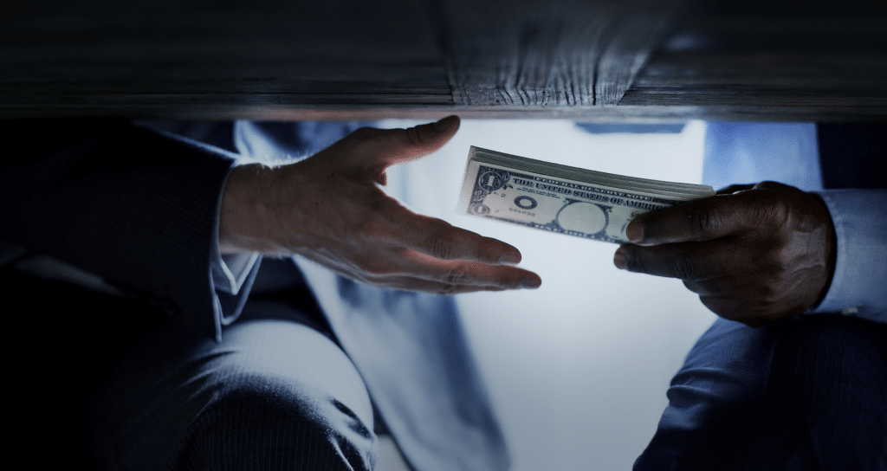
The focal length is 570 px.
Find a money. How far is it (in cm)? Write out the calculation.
Location: (563, 196)
Opposite edges: (462, 185), (712, 194)
Size in pixels = √((712 - 462)² + (194 - 185)²) = 250 px
Real size ≈ 14.6 cm
Distance = focal length × real size / size in pixels = 570 × 14.6 / 250 = 33.3 cm
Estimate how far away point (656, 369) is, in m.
0.47
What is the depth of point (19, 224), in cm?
38.3
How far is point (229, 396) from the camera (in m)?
0.34
